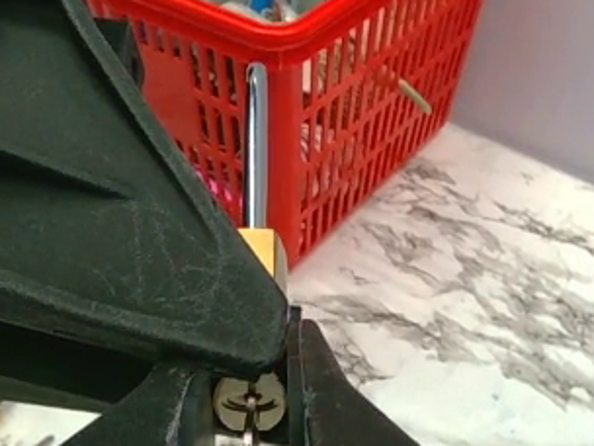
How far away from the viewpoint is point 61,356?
15.3 cm

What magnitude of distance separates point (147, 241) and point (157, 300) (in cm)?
1.0

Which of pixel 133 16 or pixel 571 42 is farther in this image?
pixel 571 42

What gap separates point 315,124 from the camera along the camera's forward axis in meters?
0.516

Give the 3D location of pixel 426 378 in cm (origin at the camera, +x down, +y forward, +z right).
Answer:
(11.0, 54.2, 9.2)

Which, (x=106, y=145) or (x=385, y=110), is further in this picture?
(x=385, y=110)

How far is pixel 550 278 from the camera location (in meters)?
0.611

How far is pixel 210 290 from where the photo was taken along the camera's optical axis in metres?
0.118

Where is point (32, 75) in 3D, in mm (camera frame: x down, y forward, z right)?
(-26, 137, -47)

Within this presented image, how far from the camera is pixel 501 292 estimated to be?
0.601 metres

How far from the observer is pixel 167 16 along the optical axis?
0.461m

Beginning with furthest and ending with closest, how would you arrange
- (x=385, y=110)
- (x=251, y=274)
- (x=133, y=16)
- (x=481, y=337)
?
(x=385, y=110) → (x=481, y=337) → (x=133, y=16) → (x=251, y=274)

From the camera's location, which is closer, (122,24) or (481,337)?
(122,24)

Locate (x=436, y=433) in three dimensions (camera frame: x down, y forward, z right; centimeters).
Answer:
(14.0, 51.0, 9.3)

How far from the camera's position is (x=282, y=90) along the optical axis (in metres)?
0.458

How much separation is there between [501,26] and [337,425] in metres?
0.639

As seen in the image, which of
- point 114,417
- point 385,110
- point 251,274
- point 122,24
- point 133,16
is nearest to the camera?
point 114,417

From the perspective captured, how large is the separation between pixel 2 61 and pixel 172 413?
0.077 meters

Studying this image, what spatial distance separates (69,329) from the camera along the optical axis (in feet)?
0.381

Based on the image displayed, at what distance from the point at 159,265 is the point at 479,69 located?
642mm

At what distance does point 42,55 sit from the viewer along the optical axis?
0.139m

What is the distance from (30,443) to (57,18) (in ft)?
1.420

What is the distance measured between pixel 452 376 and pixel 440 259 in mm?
116
